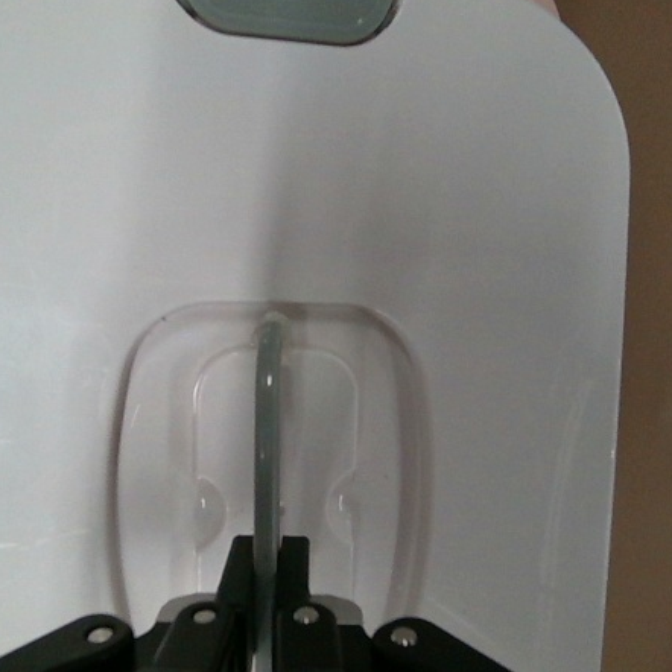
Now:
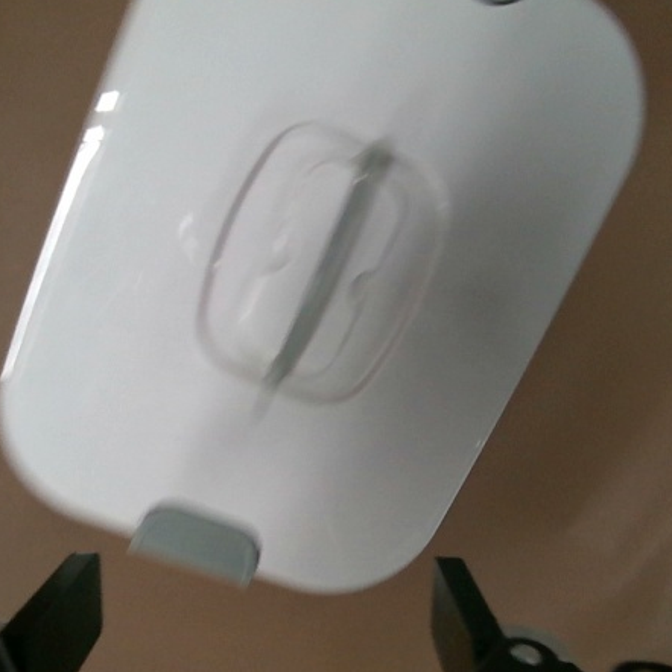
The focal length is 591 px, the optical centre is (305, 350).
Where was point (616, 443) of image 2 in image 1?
[671, 310]
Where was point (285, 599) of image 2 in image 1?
hidden
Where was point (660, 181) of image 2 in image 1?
[603, 62]
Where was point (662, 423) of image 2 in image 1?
out of view
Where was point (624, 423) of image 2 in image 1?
[669, 289]
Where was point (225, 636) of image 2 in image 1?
hidden
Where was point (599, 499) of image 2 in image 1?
out of view
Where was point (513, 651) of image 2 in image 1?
on the gripper
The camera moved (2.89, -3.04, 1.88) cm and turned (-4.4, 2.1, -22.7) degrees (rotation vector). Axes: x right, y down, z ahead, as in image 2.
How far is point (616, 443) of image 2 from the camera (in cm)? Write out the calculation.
In image 1: (671, 310)
Lens distortion: small
Corrected for the turn = (671, 310) rotated by (4.4, -2.1, 22.7) degrees = (638, 404)
Parallax in y = 404 − 443 = -39 px
Pixels from centre = 404 − 350 = 54 px
Depth = (focal length × move down − pixels from centre × move ahead) ÷ parallax = (591 × (-3.04) − 54 × 1.88) ÷ (-39) = (-1796.64 − 101.52) ÷ (-39) = -1898.16 ÷ (-39) = 48.7 cm
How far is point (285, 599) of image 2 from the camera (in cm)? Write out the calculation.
In image 1: hidden, so can't triangulate
Estimated depth ≈ 48.7 cm
